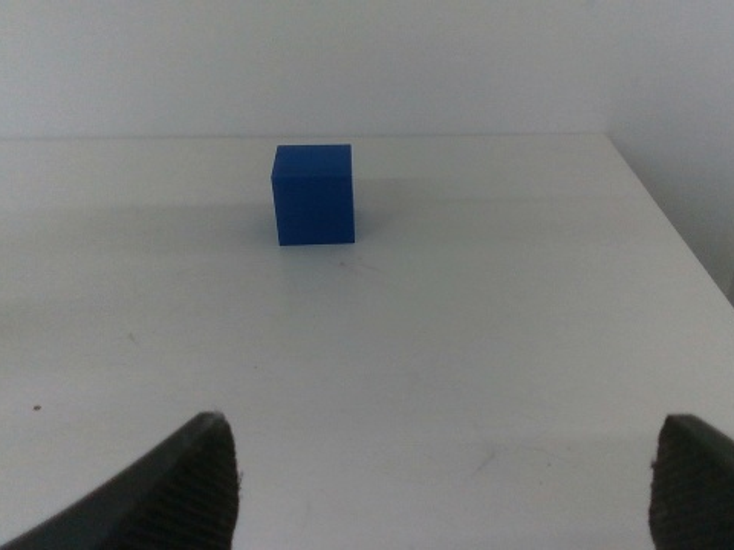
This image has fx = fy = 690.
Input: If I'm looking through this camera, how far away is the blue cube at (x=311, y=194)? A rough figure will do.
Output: From the look of it, the blue cube at (x=311, y=194) is 45 cm from the camera.
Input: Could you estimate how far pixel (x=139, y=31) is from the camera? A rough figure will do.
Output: In camera coordinates, pixel (x=139, y=31) has a depth of 60 cm.
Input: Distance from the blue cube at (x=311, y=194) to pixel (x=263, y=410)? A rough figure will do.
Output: Taking depth into account, pixel (x=263, y=410) and the blue cube at (x=311, y=194) are 16 cm apart.
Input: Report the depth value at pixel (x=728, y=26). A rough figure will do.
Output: Pixel (x=728, y=26) is at a depth of 60 cm.
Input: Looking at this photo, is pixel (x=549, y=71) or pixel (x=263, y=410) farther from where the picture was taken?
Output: When pixel (x=549, y=71) and pixel (x=263, y=410) are compared by camera distance, the farther is pixel (x=549, y=71).
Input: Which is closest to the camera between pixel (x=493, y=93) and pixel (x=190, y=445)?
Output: Weighing pixel (x=493, y=93) against pixel (x=190, y=445) for camera distance, the nearer is pixel (x=190, y=445).
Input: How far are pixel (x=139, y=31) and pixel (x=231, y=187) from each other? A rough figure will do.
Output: Going straight from pixel (x=139, y=31) to pixel (x=231, y=187) covers 17 cm.
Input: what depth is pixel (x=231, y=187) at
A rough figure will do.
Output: The picture puts pixel (x=231, y=187) at a depth of 56 cm.
